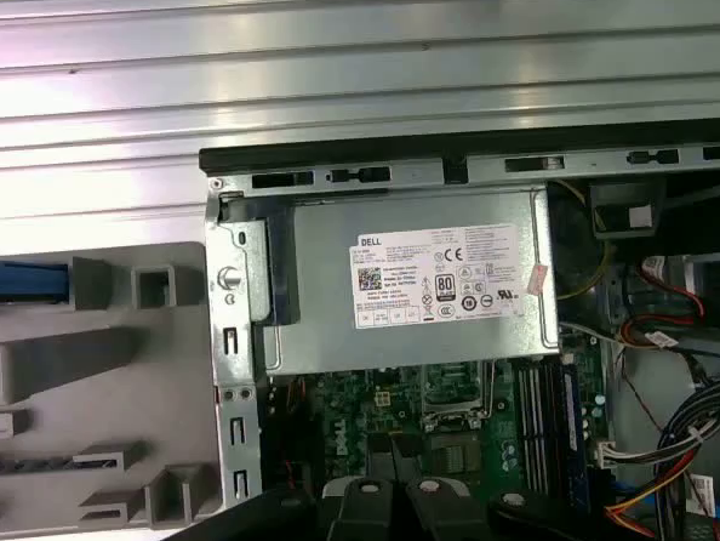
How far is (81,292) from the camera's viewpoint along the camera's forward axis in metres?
0.338

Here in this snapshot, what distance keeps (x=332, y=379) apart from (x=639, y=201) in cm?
23.0

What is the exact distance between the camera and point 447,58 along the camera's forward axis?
39.0cm

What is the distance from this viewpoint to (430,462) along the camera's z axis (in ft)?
1.165

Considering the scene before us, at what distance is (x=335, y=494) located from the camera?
11.6cm

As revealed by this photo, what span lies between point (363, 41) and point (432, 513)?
0.374 meters

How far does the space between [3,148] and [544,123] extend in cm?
43.6

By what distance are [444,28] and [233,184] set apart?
27.2 cm

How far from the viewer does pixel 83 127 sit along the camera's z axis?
382mm

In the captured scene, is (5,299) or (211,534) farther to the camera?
(5,299)

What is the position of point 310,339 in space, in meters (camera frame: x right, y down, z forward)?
(-0.022, 0.031, 0.218)

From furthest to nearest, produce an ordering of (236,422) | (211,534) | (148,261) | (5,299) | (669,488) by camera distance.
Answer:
1. (148,261)
2. (669,488)
3. (5,299)
4. (236,422)
5. (211,534)

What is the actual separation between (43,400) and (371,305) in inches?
11.68

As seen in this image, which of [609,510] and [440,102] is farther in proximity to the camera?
[440,102]

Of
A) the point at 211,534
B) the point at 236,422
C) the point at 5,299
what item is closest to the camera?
the point at 211,534

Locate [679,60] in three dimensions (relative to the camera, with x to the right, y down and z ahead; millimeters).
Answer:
(266, -175, 395)

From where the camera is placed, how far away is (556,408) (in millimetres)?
354

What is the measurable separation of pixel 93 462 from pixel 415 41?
0.405 meters

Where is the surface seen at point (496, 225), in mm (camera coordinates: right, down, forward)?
(63, -21, 222)

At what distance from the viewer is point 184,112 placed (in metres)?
0.384

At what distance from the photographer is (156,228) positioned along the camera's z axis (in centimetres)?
37.9

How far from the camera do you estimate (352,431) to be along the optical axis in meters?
0.354

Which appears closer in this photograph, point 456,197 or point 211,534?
point 211,534
